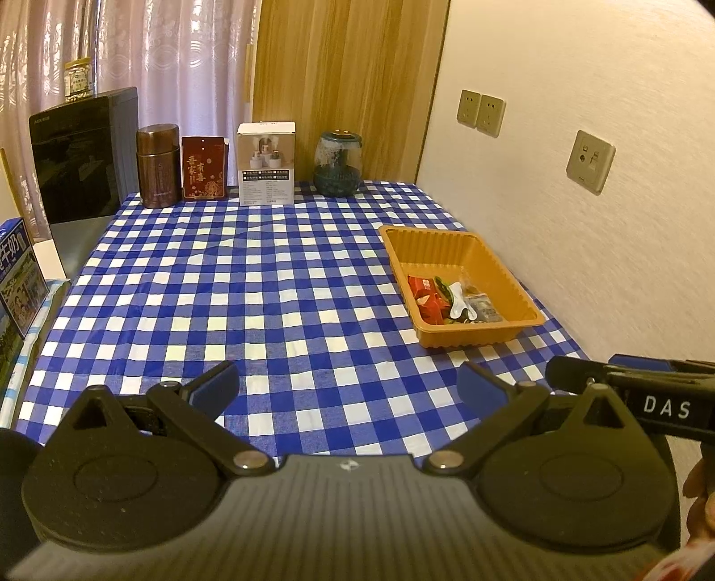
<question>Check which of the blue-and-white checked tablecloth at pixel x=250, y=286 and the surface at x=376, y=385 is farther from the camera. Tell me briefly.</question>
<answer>The blue-and-white checked tablecloth at pixel x=250, y=286, I'd say.</answer>
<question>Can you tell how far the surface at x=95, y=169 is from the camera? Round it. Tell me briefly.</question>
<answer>The camera is 75 cm from the surface at x=95, y=169.</answer>
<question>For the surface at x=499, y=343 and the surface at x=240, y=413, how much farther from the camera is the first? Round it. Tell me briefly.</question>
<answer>About 14 cm.</answer>
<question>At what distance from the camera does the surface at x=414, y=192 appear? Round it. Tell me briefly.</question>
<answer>Around 95 cm.</answer>
